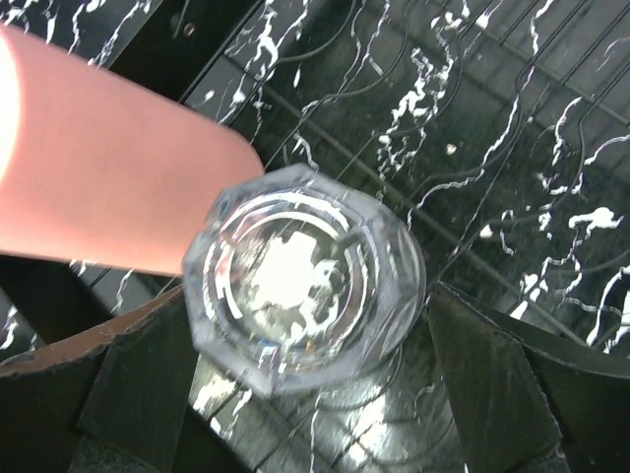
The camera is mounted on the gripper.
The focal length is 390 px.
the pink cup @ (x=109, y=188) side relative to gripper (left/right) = Left
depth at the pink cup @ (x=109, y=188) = 11.4 centimeters
